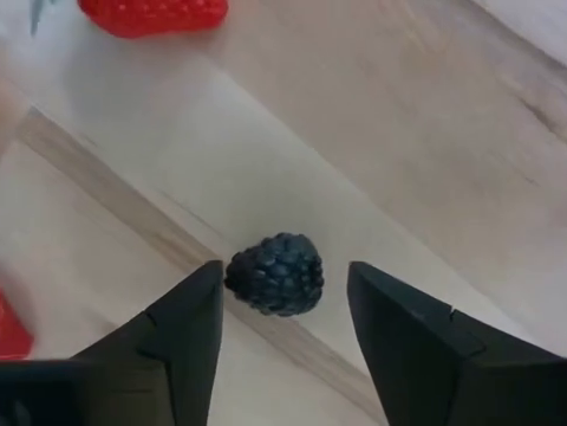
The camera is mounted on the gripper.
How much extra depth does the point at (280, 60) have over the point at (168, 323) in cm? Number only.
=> 4.9
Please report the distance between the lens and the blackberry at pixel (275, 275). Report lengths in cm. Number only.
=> 11.4
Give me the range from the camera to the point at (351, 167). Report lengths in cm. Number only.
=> 12.4
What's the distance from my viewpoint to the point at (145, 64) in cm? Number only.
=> 11.5
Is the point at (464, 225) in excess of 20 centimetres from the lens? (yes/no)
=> No.
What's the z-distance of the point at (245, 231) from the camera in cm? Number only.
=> 12.9
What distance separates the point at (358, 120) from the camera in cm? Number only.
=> 12.1
